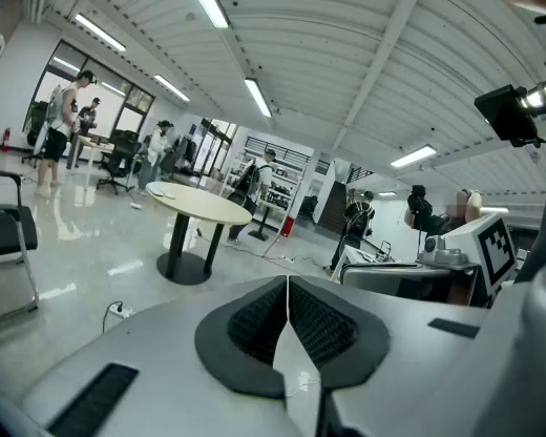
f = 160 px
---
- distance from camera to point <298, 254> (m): 3.26
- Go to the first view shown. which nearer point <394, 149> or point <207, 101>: point <394, 149>
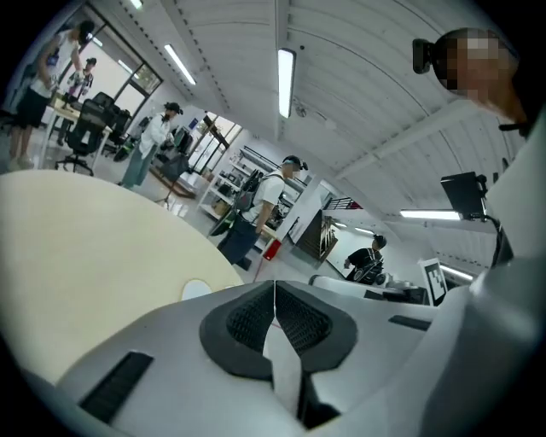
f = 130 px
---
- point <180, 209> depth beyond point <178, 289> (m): 2.13
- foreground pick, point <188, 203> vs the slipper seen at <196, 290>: slipper seen at <196, 290>
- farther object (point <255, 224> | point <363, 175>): point <363, 175>
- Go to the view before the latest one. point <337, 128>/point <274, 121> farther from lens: point <274, 121>
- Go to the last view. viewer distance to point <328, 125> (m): 1.65
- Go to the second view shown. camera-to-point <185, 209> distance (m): 2.54
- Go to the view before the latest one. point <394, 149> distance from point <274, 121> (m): 3.26
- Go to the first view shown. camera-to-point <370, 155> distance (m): 3.63
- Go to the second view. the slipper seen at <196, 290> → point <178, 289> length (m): 0.05
